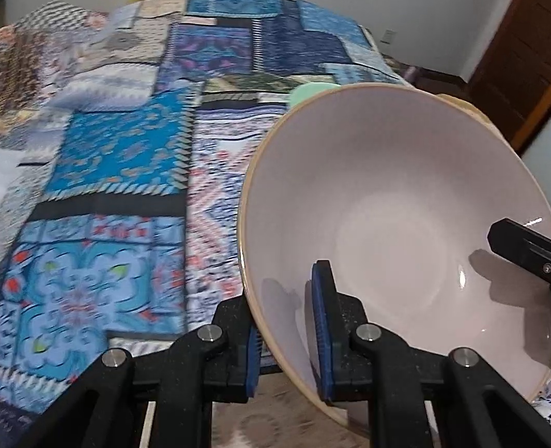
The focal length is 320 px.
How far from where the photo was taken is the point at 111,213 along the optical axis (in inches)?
10.82

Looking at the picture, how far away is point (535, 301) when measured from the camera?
0.346ft

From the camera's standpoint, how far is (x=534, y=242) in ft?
0.328

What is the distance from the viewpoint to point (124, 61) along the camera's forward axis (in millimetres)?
482

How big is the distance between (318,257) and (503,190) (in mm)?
98

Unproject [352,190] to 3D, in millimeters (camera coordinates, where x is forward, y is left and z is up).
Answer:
(137, -34, 15)

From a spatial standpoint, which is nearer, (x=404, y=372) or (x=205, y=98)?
(x=404, y=372)

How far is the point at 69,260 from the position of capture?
0.790ft

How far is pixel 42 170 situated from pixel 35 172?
0.019m

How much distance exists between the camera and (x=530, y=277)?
0.367 ft

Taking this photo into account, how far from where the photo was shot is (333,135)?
123mm

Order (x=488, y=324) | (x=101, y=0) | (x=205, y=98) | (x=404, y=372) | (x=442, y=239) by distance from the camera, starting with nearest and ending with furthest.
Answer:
(x=404, y=372) → (x=488, y=324) → (x=442, y=239) → (x=205, y=98) → (x=101, y=0)

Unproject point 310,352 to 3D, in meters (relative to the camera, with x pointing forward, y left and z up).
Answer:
(0.090, -0.010, -0.039)

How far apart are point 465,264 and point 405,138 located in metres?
0.069

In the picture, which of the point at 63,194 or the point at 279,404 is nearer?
the point at 279,404

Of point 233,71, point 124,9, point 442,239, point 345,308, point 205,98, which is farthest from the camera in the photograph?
point 124,9

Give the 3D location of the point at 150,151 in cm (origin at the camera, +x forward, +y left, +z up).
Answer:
(32.7, 13.9, 7.7)

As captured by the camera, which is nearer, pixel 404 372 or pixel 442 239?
pixel 404 372

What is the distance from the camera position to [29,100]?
552mm

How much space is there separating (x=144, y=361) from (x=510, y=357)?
13.7 cm

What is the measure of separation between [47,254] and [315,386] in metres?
0.279

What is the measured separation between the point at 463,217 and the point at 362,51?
2.120 feet

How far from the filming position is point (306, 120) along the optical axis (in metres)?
0.112
